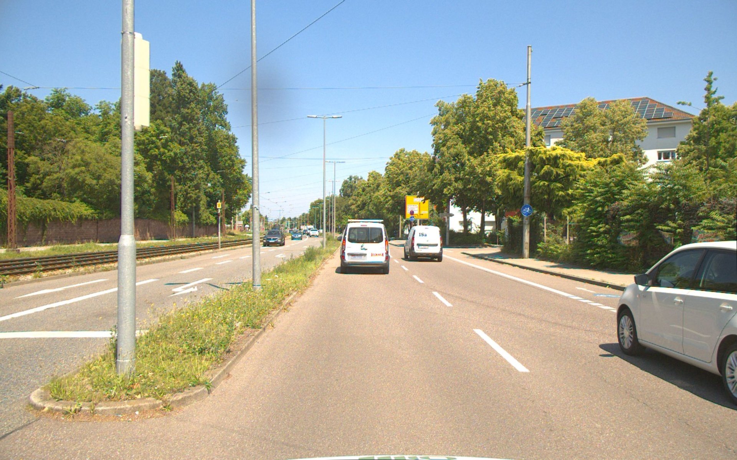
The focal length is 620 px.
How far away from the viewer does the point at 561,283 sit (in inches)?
782

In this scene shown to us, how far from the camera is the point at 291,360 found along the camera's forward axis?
738 centimetres

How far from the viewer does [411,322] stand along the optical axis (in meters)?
10.6

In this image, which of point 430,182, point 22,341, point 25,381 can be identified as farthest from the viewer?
point 430,182

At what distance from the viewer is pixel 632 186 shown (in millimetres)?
22532

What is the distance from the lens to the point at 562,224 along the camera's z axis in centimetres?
3402

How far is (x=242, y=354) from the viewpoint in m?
7.33

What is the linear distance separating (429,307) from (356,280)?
22.5 feet

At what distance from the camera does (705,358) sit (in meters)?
6.30

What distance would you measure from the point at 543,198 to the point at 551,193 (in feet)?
2.29

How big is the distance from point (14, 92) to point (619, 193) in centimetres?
6984

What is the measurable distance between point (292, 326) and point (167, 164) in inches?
2541

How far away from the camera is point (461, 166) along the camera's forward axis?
6090 centimetres

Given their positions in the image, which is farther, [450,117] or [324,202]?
[450,117]

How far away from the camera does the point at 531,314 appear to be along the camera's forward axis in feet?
38.7

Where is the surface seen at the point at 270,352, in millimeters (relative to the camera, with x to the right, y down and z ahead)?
(-1323, 1527, 7869)

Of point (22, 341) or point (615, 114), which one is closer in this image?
point (22, 341)

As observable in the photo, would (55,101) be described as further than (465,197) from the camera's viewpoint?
Yes

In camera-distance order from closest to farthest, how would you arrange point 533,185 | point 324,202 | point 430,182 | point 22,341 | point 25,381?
1. point 25,381
2. point 22,341
3. point 533,185
4. point 324,202
5. point 430,182

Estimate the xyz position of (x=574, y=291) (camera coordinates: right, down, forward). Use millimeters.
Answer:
(5459, 1689, 16918)

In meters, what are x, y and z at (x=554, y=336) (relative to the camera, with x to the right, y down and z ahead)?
(2.70, 1.58, 9.31)

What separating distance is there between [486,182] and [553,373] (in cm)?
5242

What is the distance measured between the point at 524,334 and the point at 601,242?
16609 millimetres
